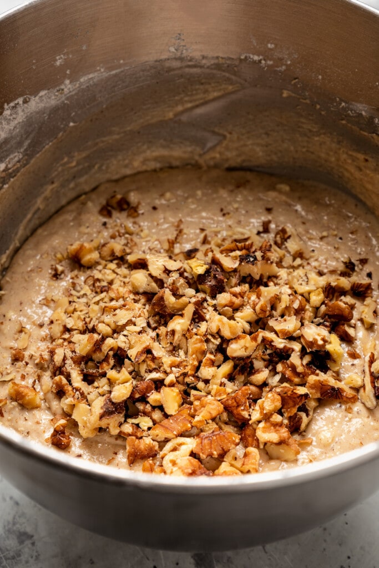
length (the chopped walnut at (x=329, y=388)): 1 inch.
